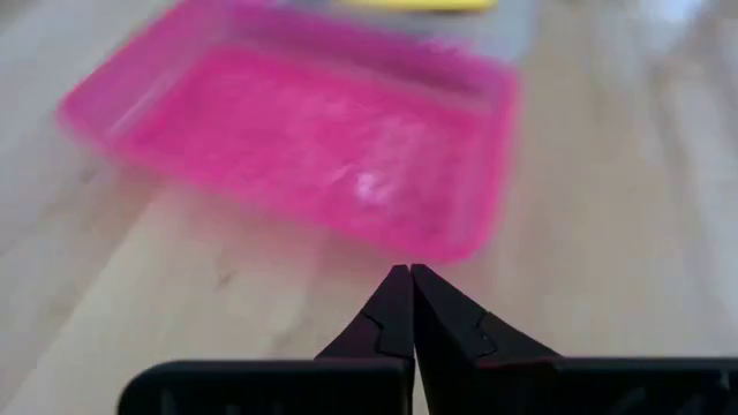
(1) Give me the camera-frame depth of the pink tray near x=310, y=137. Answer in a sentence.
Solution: The estimated depth of the pink tray near x=310, y=137 from the camera is 24.1 centimetres.
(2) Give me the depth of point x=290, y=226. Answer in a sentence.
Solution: The estimated depth of point x=290, y=226 from the camera is 20.8 centimetres.
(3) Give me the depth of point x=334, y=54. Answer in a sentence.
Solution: The estimated depth of point x=334, y=54 from the camera is 26.2 centimetres.
